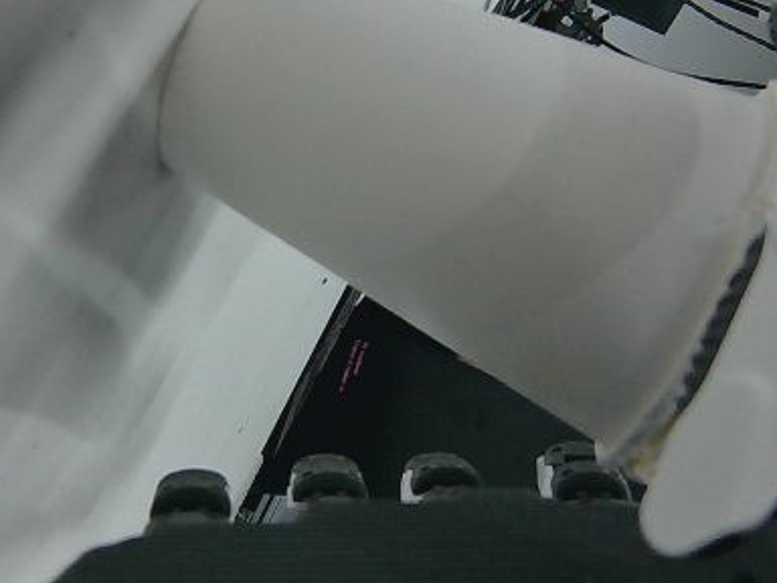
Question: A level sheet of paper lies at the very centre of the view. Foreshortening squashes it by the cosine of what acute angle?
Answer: 86°

